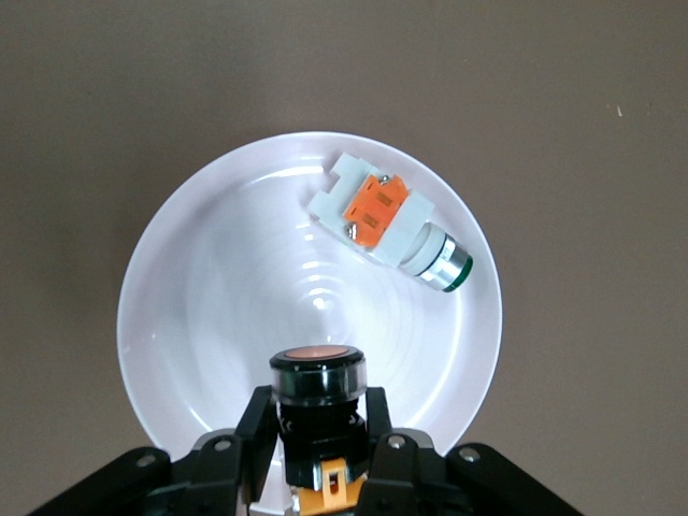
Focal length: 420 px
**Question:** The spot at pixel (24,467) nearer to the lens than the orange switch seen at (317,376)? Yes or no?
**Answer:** no

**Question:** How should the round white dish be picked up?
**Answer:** Grip it by the rim and keep it level so that nothing in it slides out.

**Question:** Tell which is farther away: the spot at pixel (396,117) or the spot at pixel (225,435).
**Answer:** That's the spot at pixel (396,117).

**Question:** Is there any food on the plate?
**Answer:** No, there is no food on the plate.

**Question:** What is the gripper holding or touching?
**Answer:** A black push-button switch part

